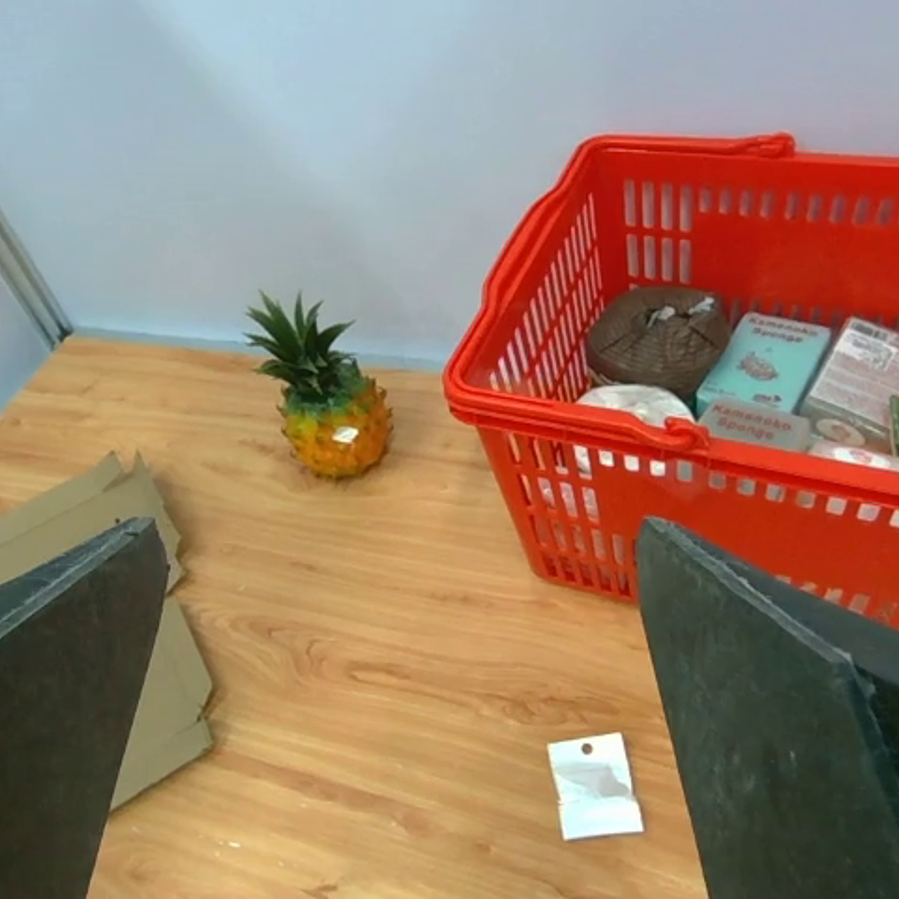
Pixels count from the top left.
Q1. Is the horizontal gap from the box at pixel (x=107, y=495) to the left edge bigger than half the image width?
A1. no

Q2. To put the small white tag at pixel (x=598, y=806) on the opposite side of the pineapple in the camera's view, should it be moved left or right?
A2. left

Q3. Reading the scene right to left like a line of text, which comes first, the pineapple or the small white tag at pixel (x=598, y=806)?
A3. the small white tag

